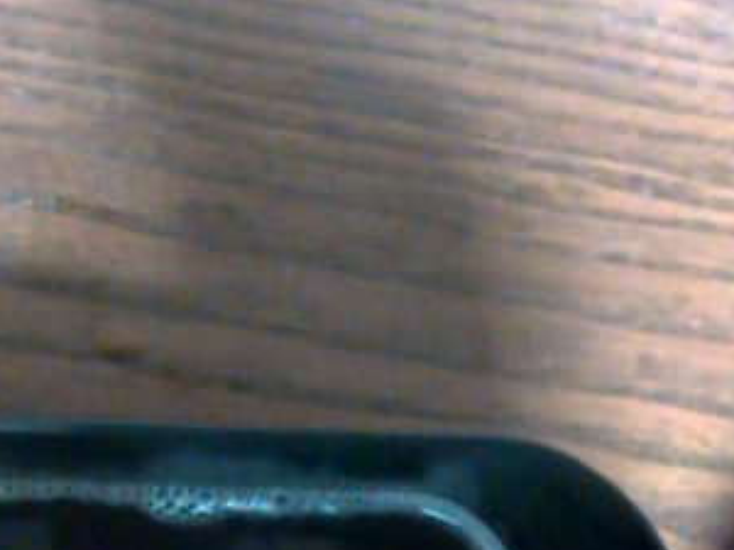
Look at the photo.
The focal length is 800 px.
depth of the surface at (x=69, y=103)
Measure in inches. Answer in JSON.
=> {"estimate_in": 5}
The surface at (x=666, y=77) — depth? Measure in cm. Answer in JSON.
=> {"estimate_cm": 16}
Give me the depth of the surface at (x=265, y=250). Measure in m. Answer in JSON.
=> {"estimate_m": 0.13}
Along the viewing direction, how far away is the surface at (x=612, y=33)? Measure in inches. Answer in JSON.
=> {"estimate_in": 6}
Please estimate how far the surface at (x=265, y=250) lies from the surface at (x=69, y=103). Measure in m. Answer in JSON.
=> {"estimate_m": 0.04}
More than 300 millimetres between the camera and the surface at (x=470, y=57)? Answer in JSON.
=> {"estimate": false}
